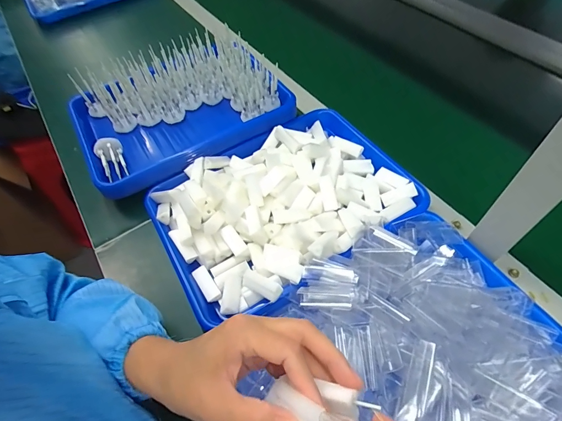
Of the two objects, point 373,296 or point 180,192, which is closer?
point 373,296

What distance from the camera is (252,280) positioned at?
364mm

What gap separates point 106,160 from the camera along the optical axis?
478 mm

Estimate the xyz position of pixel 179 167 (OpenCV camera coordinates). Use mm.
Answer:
(-149, -63, 487)

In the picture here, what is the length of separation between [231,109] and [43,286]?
376 mm

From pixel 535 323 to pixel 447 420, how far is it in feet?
0.442

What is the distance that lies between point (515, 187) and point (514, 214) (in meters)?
0.033

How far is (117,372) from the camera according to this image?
0.266 meters

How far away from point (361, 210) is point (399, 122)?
2.302 feet

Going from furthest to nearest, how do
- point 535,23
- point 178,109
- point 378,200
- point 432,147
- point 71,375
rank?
1. point 535,23
2. point 432,147
3. point 178,109
4. point 378,200
5. point 71,375

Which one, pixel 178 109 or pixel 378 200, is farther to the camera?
pixel 178 109

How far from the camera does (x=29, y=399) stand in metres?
0.207

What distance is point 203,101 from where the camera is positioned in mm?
568

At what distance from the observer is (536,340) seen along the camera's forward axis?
12.11 inches

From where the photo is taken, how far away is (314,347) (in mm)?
240

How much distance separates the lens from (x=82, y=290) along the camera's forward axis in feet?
1.070

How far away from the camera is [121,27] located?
2.915ft

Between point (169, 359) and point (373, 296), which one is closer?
point (169, 359)

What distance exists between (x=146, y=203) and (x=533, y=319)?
1.535 feet

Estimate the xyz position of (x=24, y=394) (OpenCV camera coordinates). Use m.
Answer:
(-0.158, 0.114, 0.205)

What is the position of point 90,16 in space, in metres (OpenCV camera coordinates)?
(-0.498, -0.508, 0.868)

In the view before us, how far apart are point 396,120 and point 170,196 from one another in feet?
2.597

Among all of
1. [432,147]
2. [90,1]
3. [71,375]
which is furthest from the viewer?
[432,147]
